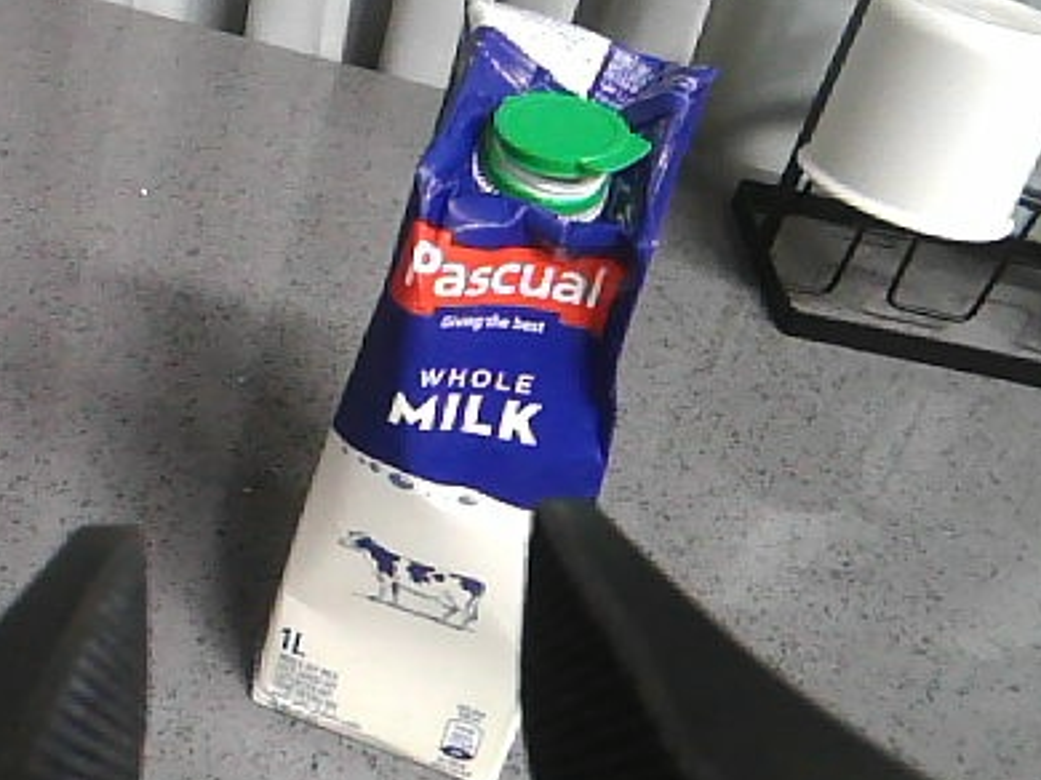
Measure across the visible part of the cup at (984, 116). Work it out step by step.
Physical size: about 9.9 cm
Edge pixels: (928, 233), (1035, 12)
Size in the image = sqrt((1035 - 928)^2 + (233 - 12)^2) = 246 px
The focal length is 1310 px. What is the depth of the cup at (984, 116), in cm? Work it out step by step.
Distance = focal length * physical size / size in the image = 1310 * 9.9 / 246 = 52.7 cm
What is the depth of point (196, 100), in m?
0.682
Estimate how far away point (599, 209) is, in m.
0.294
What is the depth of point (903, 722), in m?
0.426
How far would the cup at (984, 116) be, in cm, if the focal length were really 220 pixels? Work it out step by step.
Distance = focal length * physical size / size in the image = 220 * 9.9 / 246 = 8.9 cm
